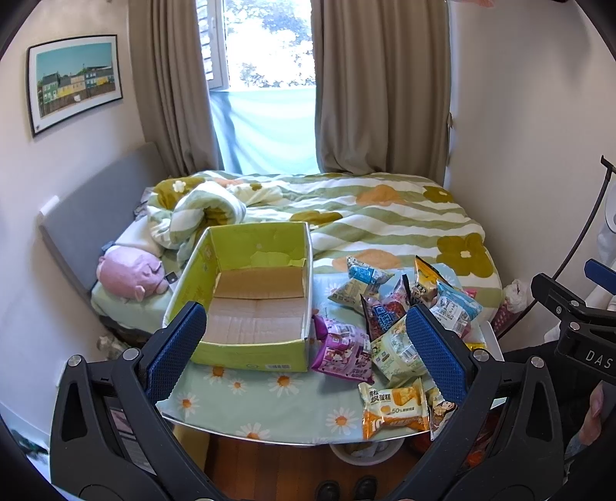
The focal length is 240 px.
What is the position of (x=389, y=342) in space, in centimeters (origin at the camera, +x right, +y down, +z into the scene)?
(13.5, 16.8, 34.2)

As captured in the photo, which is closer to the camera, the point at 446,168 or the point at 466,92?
the point at 466,92

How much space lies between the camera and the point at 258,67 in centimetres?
128.1

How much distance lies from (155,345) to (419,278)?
475 mm

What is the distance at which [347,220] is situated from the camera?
3.191 feet

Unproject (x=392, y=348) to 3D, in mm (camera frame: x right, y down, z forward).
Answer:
(137, 175, 330)

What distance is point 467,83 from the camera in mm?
949

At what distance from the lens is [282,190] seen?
120.2 centimetres

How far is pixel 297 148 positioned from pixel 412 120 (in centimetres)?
79.9

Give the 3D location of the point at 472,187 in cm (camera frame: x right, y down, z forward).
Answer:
(99.1, -30.9, 113.6)

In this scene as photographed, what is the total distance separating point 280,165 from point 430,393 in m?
1.544

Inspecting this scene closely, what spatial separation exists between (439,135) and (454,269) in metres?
1.049

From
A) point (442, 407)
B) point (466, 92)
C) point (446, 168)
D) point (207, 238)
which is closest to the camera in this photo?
point (442, 407)

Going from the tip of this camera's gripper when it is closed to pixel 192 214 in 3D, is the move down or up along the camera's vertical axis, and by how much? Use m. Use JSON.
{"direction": "up", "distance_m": 0.110}

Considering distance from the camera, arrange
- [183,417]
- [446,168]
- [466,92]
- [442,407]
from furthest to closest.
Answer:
[446,168], [466,92], [183,417], [442,407]

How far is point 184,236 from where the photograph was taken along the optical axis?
68.1 centimetres

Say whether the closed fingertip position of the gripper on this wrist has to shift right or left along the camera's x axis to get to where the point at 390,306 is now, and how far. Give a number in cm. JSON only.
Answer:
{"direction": "right", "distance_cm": 15.6}

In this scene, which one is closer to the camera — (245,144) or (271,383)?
(271,383)

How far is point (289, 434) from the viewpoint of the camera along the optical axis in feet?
0.915

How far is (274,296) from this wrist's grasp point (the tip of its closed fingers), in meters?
0.403

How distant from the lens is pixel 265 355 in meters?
0.325

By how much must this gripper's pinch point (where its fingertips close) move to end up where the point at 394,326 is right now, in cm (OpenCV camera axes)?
(15.0, 11.5, 23.5)

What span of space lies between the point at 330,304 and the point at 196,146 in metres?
1.366

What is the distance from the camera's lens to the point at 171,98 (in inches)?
45.45

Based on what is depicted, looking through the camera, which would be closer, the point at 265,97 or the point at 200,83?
the point at 200,83

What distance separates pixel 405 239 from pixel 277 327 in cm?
69.1

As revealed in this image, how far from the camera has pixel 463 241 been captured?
0.872 metres
